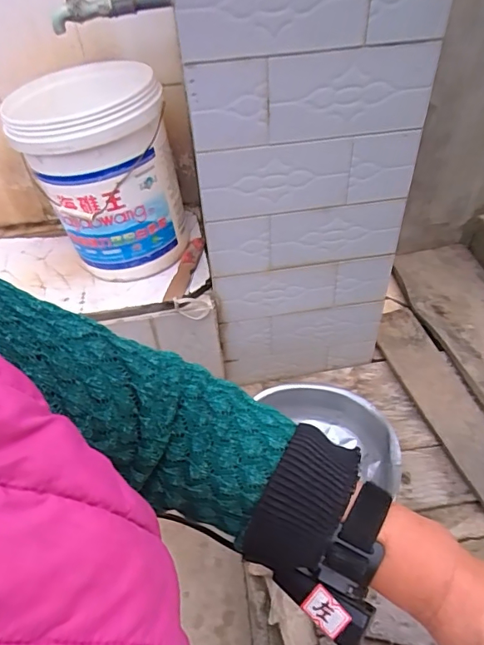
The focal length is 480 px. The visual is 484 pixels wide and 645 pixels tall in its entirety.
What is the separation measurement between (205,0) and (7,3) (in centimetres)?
53.7

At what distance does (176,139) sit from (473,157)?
902mm

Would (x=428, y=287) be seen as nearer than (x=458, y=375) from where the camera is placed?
No

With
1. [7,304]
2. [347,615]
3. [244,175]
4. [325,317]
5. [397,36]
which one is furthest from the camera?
[325,317]

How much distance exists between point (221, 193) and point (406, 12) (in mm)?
395

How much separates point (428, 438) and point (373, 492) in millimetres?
904

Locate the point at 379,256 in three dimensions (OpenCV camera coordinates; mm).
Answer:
(300, -143, 1055)

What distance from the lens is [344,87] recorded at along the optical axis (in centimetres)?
79.5

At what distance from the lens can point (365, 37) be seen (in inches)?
29.46

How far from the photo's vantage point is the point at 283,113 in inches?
31.73

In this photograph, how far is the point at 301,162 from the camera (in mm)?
877

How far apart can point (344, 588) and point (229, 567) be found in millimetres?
1026

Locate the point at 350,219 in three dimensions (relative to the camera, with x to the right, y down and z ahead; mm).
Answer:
(218, -207, 975)

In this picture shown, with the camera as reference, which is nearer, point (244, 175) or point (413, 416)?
point (244, 175)

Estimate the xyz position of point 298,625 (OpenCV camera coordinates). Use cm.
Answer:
(10.7, 56.7, 88.6)

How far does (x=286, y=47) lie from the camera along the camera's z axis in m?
0.734

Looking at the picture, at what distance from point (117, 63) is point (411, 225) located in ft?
3.014

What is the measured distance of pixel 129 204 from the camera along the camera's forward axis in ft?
3.208

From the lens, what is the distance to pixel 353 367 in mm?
1307

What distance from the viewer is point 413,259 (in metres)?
1.612

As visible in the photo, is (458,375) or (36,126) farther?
(458,375)

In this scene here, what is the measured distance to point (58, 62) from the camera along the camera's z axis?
3.449 ft

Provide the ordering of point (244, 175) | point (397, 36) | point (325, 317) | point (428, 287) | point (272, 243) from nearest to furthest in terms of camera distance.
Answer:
point (397, 36), point (244, 175), point (272, 243), point (325, 317), point (428, 287)
